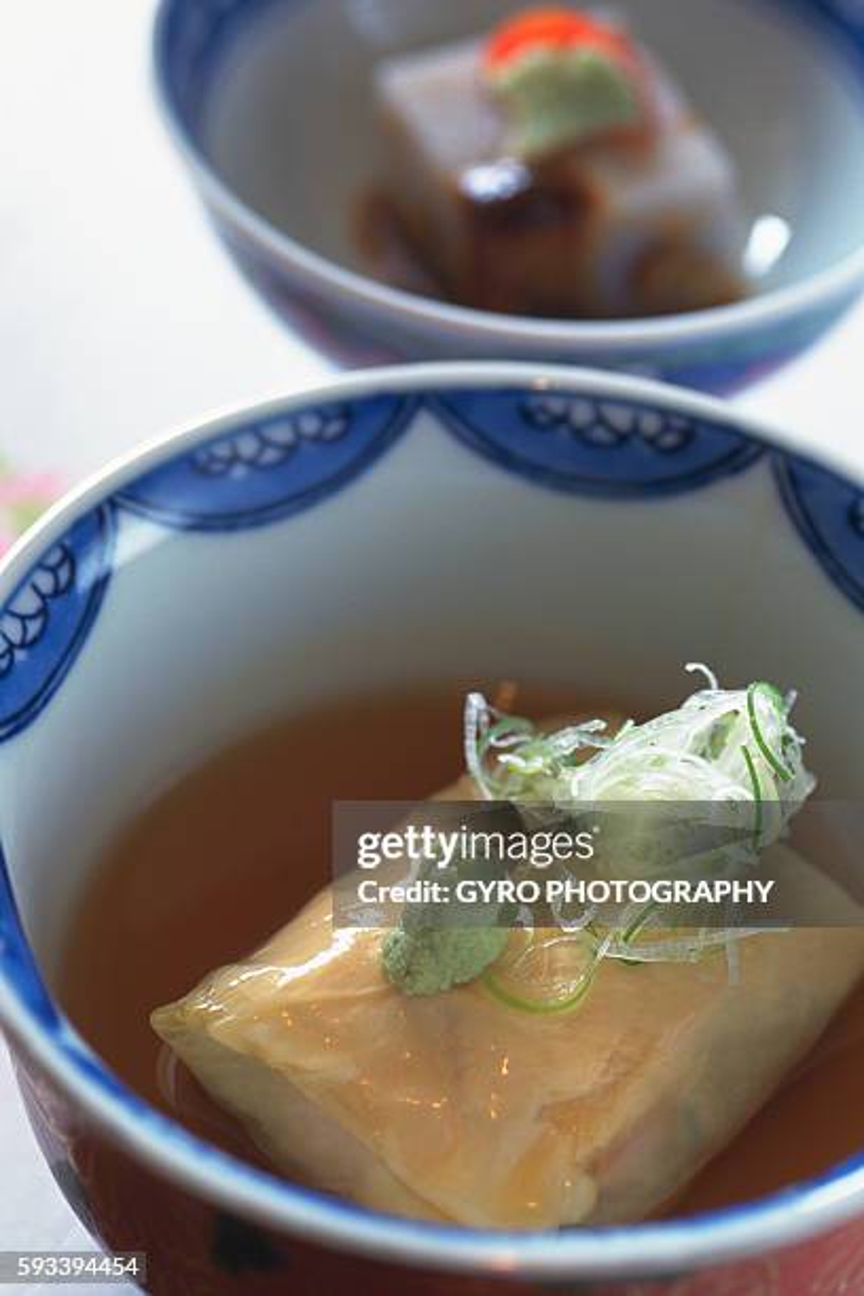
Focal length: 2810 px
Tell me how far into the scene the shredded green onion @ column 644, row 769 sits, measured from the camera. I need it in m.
0.281 m
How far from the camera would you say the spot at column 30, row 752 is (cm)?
27.8 cm
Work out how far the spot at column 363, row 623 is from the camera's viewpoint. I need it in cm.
31.9 cm
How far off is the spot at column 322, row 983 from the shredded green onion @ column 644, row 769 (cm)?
3.9 cm
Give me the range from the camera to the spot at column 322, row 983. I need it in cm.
27.7 cm
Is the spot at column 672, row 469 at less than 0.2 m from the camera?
no
